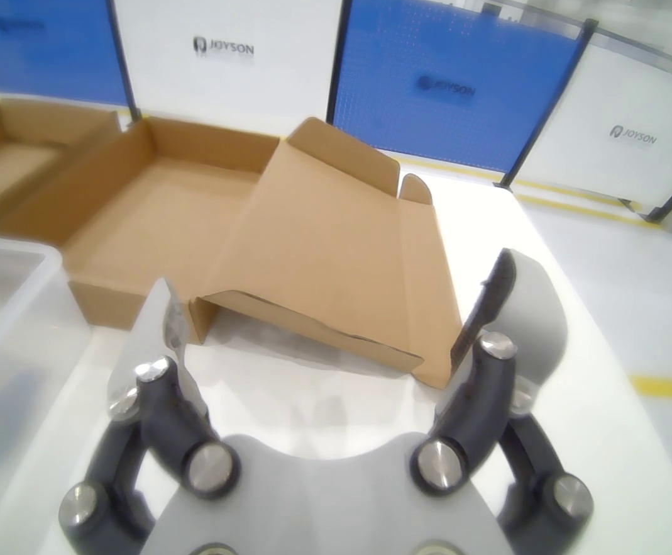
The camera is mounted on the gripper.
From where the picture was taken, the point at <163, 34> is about 1.84 meters away.
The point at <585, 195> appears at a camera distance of 2.68 meters.
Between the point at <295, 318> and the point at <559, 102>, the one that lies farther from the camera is the point at <559, 102>.
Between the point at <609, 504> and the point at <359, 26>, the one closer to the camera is the point at <609, 504>.
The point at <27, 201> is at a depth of 0.28 meters.
